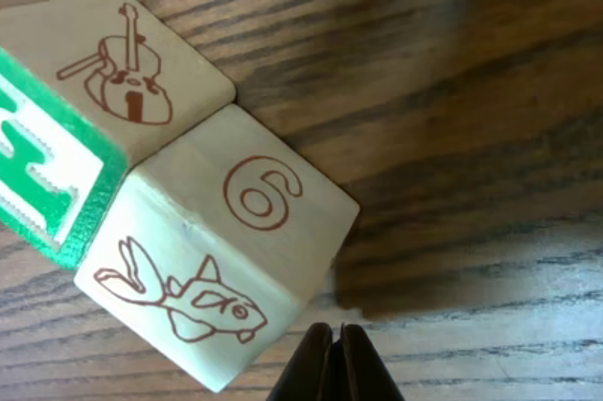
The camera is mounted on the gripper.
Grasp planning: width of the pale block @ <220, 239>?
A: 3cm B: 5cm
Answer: A
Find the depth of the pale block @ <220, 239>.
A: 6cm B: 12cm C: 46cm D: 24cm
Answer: A
